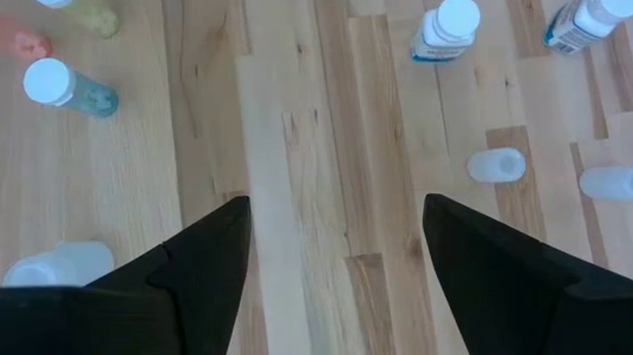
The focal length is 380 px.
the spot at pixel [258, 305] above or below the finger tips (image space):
below
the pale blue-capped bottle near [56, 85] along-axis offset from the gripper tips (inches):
4.6
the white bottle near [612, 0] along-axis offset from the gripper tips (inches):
10.8
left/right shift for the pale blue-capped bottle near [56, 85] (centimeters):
15.0 to the left
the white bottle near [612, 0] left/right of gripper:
right
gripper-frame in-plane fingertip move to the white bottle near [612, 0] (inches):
10.7 to the right / 2.5 up
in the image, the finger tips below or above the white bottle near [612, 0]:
below
